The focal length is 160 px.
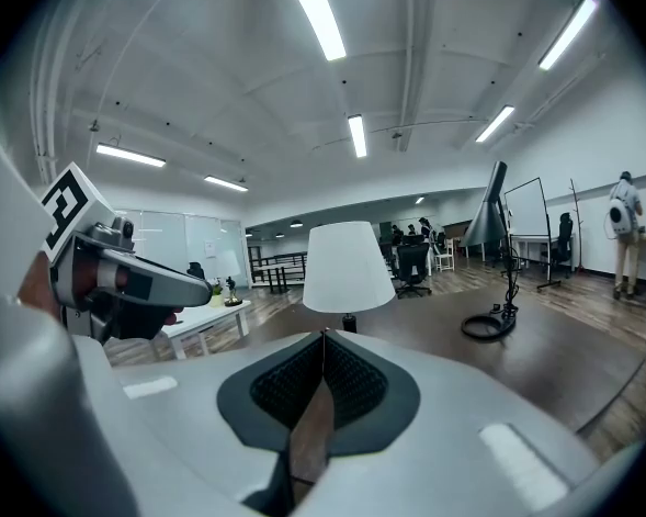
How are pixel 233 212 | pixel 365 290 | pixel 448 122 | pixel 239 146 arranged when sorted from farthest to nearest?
pixel 233 212, pixel 239 146, pixel 448 122, pixel 365 290

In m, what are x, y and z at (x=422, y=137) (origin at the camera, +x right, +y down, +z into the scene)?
(2.306, -2.784, 2.926)

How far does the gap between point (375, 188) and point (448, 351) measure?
13.804 feet

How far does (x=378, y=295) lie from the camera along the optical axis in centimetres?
29.3

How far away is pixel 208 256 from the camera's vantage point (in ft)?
12.714

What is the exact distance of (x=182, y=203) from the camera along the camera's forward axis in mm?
3277

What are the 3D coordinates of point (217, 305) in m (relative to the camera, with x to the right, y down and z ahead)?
(-0.721, 0.328, 1.017)

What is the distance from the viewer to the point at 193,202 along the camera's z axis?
3.575 metres

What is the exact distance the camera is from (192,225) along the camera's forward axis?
3514mm

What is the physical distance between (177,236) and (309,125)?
378.0 cm

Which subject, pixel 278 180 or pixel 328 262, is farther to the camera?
pixel 278 180

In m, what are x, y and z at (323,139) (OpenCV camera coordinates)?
(-0.014, -2.627, 3.184)

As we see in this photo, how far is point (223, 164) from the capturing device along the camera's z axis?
11.159 ft

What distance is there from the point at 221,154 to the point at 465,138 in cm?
559.6

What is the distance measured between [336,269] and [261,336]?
49.7cm

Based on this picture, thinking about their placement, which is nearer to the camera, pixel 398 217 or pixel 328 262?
pixel 328 262

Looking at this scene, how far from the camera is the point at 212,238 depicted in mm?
4047

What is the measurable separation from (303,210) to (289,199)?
591 mm

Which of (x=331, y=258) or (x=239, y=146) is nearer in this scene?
(x=331, y=258)

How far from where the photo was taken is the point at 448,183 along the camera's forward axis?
3.233 meters

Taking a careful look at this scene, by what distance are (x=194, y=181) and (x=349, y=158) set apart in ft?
13.865

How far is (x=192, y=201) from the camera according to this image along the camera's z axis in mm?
3543

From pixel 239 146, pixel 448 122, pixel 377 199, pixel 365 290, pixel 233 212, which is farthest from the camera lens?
pixel 233 212
